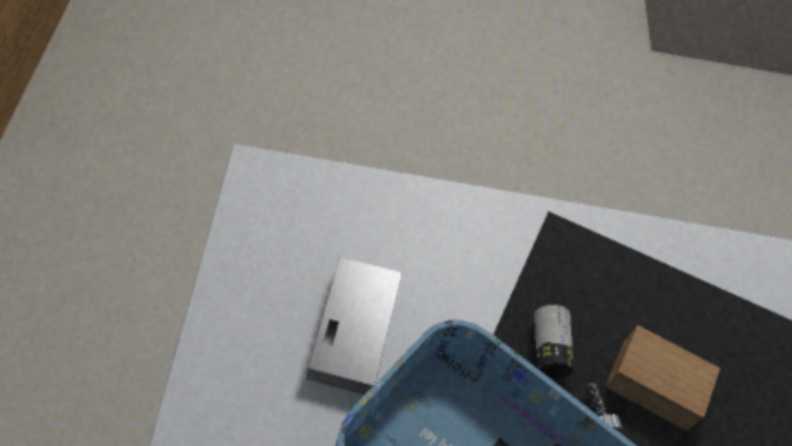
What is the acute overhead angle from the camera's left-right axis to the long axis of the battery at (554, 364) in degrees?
87°
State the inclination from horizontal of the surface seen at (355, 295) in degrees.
0°
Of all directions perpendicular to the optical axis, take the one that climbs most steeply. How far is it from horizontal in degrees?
37°
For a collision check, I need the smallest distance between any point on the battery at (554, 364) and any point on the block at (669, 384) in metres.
0.036 metres
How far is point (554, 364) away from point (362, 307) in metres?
0.183 metres
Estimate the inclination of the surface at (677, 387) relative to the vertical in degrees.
90°
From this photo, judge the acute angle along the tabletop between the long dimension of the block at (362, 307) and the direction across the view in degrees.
79°
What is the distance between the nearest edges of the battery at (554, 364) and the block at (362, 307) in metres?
0.135 metres
